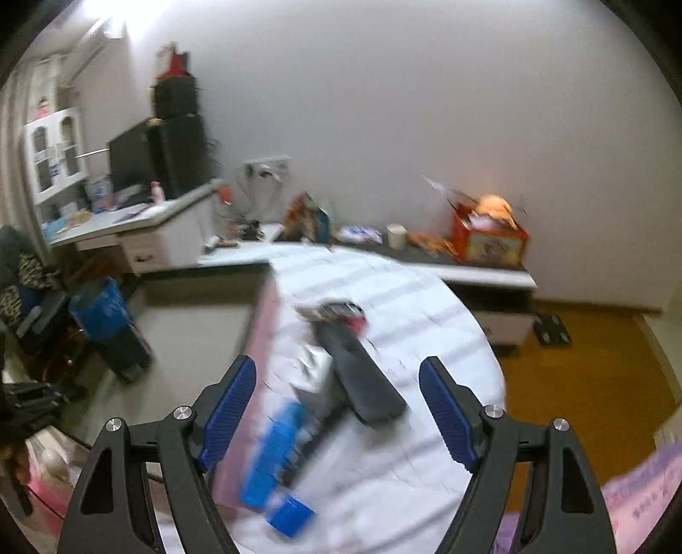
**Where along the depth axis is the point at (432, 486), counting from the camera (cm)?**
The camera is 14.9cm from the point at (432, 486).

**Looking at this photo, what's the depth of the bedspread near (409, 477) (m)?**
The camera is 0.159m from the bedspread near (409, 477).

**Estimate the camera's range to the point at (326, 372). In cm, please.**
Roughly 20.7cm.

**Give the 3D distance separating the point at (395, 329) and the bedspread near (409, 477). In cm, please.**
About 17.2cm.

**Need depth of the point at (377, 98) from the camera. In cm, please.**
85.9cm from the camera.

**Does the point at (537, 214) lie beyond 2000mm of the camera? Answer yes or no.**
no

